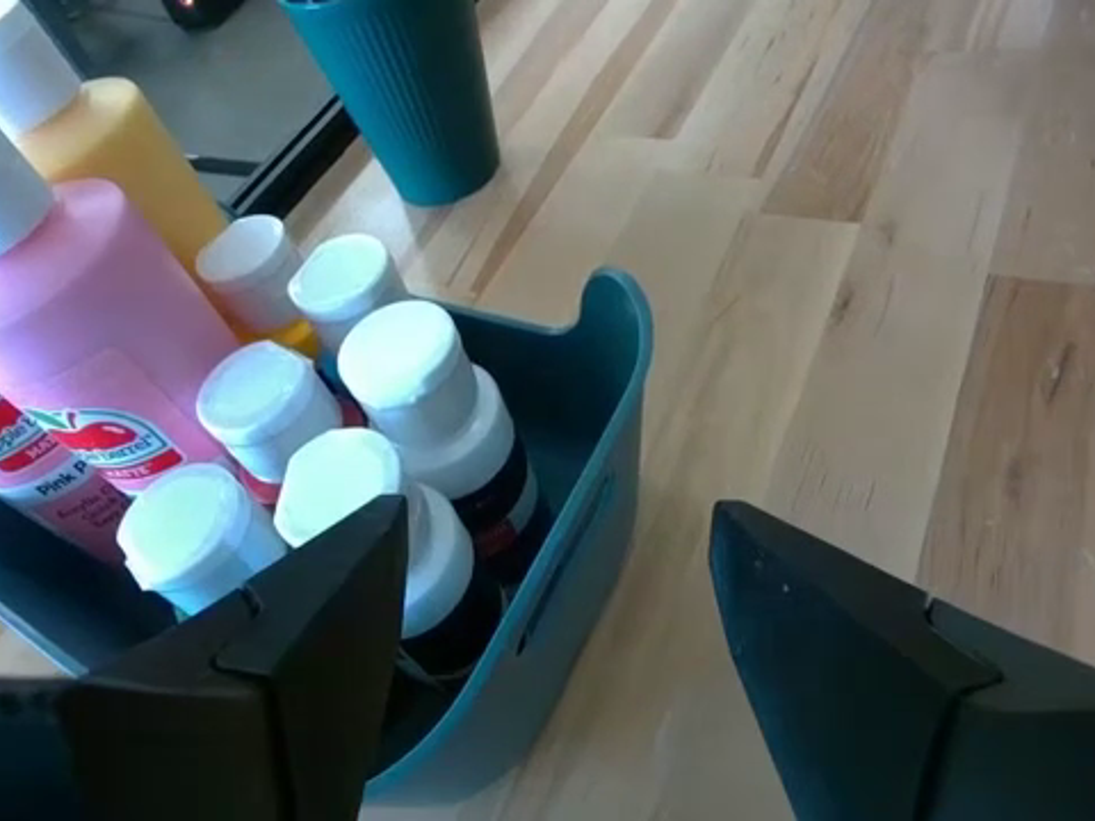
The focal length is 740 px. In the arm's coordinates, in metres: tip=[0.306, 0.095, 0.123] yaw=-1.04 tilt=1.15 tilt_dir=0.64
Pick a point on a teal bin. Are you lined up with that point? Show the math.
Teal bin: at (610, 434)
Where the gripper would land if lowered straight down: (641, 797)
Gap right in the image: about 0.008 m (measured parallel to the ground, though from here the point appears left of the landing spot)
Gap up in the image: about 0.045 m
Image right, in the arm's axes = (cos(yaw), sin(yaw)) = (cos(-1.04), sin(-1.04)) = (0.506, -0.862)
Image up, in the arm's axes = (-sin(yaw), cos(yaw)) = (0.862, 0.506)
Move = gap right * image right + gap up * image up = 0.008 * (0.506, -0.862) + 0.045 * (0.862, 0.506) = (0.043, 0.016) m
Target = tip + move = (0.306, 0.095) + (0.043, 0.016) = (0.349, 0.111) m
Distance to move = sqrt(0.043^2 + 0.016^2) = 0.046 m
Lined up (within 0.02 m)? 0.046 >= 0.02, so no
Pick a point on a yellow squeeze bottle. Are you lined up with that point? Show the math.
Yellow squeeze bottle: at (138, 147)
Where the gripper would land if lowered straight down: (641, 797)
Gap right in the image: about -0.099 m
Gap up in the image: about 0.121 m
Image right, in the arm's axes = (cos(yaw), sin(yaw)) = (cos(-1.04), sin(-1.04)) = (0.506, -0.862)
Image up, in the arm's axes = (-sin(yaw), cos(yaw)) = (0.862, 0.506)
Move = gap right * image right + gap up * image up = -0.099 * (0.506, -0.862) + 0.121 * (0.862, 0.506) = (0.054, 0.147) m
Target = tip + move = (0.306, 0.095) + (0.054, 0.147) = (0.360, 0.242) m
Distance to move = sqrt(0.054^2 + 0.147^2) = 0.157 m
Lined up (within 0.02 m)? 0.157 >= 0.02, so no
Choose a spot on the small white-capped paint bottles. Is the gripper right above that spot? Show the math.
Small white-capped paint bottles: at (411, 397)
Where the gripper would land if lowered straight down: (641, 797)
Gap right in the image: about -0.031 m
Gap up in the image: about 0.048 m
Image right, in the arm's axes = (cos(yaw), sin(yaw)) = (cos(-1.04), sin(-1.04)) = (0.506, -0.862)
Image up, in the arm's axes = (-sin(yaw), cos(yaw)) = (0.862, 0.506)
Move = gap right * image right + gap up * image up = -0.031 * (0.506, -0.862) + 0.048 * (0.862, 0.506) = (0.026, 0.051) m
Target = tip + move = (0.306, 0.095) + (0.026, 0.051) = (0.332, 0.146) m
Distance to move = sqrt(0.026^2 + 0.051^2) = 0.057 m
Lined up (within 0.02 m)? 0.057 >= 0.02, so no
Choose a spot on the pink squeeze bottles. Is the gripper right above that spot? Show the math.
Pink squeeze bottles: at (37, 343)
Where the gripper would land if lowered straight down: (641, 797)
Gap right in the image: about -0.099 m
Gap up in the image: about 0.050 m
Image right, in the arm's axes = (cos(yaw), sin(yaw)) = (cos(-1.04), sin(-1.04)) = (0.506, -0.862)
Image up, in the arm's axes = (-sin(yaw), cos(yaw)) = (0.862, 0.506)
Move = gap right * image right + gap up * image up = -0.099 * (0.506, -0.862) + 0.050 * (0.862, 0.506) = (-0.007, 0.111) m
Target = tip + move = (0.306, 0.095) + (-0.007, 0.111) = (0.299, 0.206) m
Distance to move = sqrt((-0.007)^2 + 0.111^2) = 0.111 m
Lined up (within 0.02 m)? 0.111 >= 0.02, so no
